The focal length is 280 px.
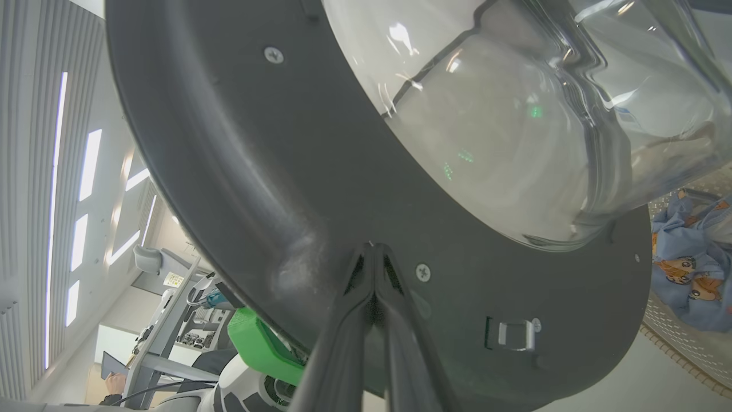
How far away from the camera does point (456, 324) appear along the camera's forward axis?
0.121 meters
